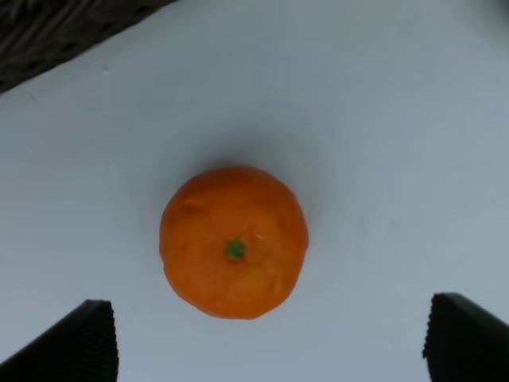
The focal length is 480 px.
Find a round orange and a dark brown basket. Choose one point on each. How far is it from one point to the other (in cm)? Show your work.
Round orange: pixel (234, 242), depth ≈ 20.2 cm
Dark brown basket: pixel (44, 33), depth ≈ 17.3 cm
Offset in the image plane ≈ 10.2 cm
Depth offset = 20.2 − 17.3 = 2.9 cm
Total distance = √(offset in the image plane² + depth offset²) = √(10.2² + 2.9²) = 10.6 cm
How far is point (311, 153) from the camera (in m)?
0.259
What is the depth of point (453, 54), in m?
0.251
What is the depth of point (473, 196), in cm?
25.9
